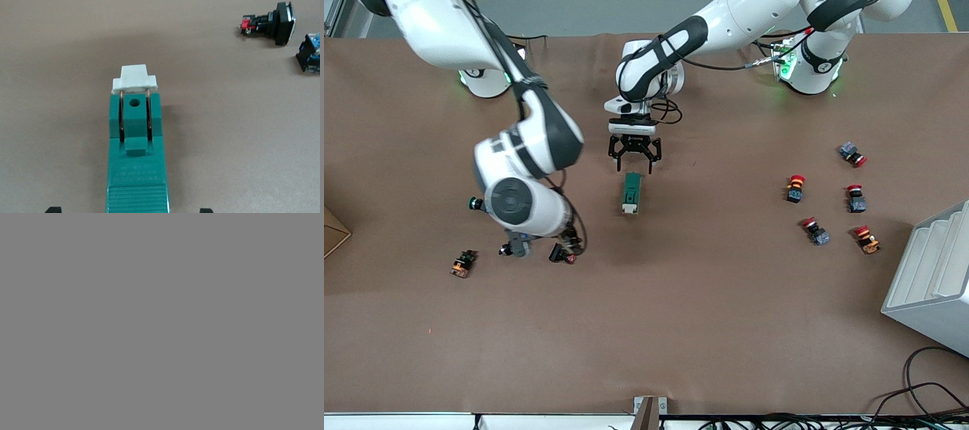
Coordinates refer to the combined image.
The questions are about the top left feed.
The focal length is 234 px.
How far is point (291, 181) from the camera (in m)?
0.192
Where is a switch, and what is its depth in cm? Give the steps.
Position in the image: (136, 173)
Opposite edges: (109, 153), (164, 150)
Size in the image = sqrt((164 - 109)^2 + (153 - 150)^2) = 55 px
Real size ≈ 4.2 cm
Depth = focal length * real size / size in the image = 234 * 4.2 / 55 = 17.9 cm
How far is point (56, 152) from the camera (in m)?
0.216
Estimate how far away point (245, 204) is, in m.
0.182
